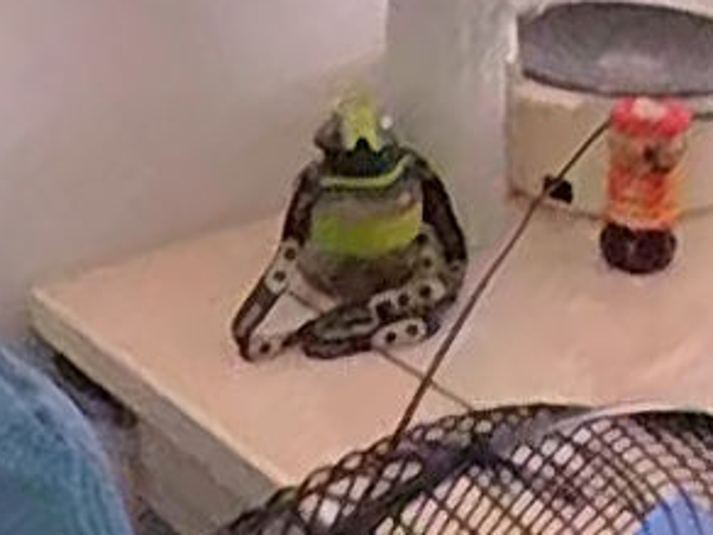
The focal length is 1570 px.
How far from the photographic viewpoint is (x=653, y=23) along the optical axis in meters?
1.703

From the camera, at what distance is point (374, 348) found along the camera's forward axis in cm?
126.8

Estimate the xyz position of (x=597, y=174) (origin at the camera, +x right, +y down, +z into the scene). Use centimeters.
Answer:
(22.2, -8.6, 144.6)

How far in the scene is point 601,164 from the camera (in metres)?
1.439

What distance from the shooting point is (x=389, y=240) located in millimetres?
1330

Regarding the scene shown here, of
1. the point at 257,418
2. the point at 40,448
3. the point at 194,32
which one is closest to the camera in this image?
the point at 40,448

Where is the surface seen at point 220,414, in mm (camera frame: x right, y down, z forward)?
(-99, 109, 1175)

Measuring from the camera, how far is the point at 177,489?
1.247 metres

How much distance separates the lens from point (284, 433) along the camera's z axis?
116.3cm

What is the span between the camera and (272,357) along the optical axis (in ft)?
4.072

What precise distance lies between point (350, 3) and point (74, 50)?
23.6cm

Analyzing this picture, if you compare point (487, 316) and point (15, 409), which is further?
point (487, 316)

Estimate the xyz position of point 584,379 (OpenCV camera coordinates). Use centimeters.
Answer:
(18.2, 8.9, 124.0)

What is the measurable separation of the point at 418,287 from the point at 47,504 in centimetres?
60.6

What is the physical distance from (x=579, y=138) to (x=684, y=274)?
161 mm

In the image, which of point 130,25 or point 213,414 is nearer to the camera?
point 213,414

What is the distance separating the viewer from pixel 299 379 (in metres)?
1.222

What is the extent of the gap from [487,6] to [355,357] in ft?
1.191

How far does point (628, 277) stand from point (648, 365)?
0.251 m

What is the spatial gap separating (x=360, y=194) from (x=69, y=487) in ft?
2.019

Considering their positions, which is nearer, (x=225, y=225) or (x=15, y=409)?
(x=15, y=409)

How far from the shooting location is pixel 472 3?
1407 mm

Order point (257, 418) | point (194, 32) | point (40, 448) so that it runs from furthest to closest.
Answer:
point (194, 32), point (257, 418), point (40, 448)
